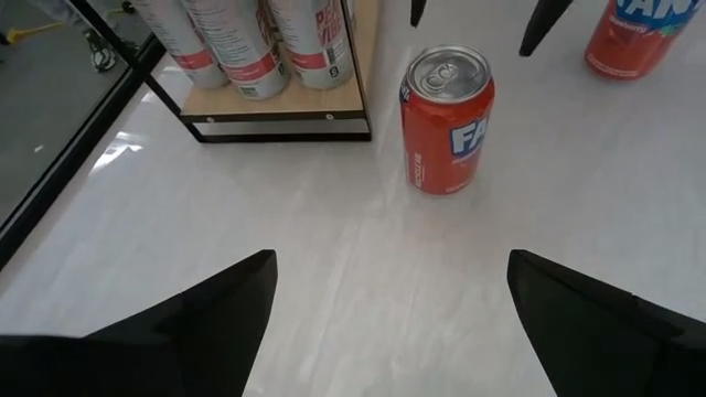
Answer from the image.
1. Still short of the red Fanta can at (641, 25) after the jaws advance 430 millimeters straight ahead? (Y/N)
N
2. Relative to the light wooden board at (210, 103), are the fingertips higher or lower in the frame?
lower
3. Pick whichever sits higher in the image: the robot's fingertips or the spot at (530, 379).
the robot's fingertips
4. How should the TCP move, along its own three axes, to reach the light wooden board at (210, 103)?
161 millimeters left, 26 millimeters up and 281 millimeters forward
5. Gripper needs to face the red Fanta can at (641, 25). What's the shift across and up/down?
230 millimeters right and 93 millimeters up
